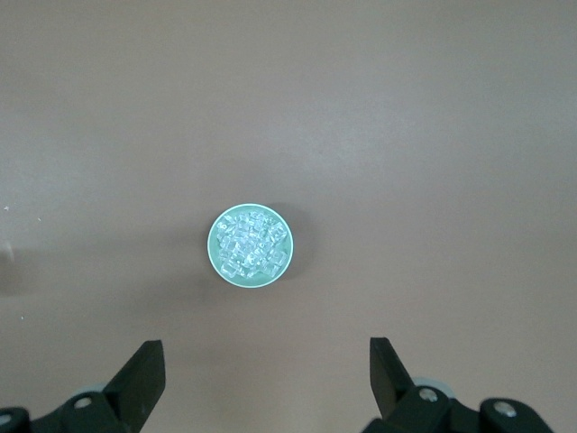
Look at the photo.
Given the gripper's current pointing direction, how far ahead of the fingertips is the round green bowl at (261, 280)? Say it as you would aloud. Fifteen inches
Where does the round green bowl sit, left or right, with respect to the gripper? Left
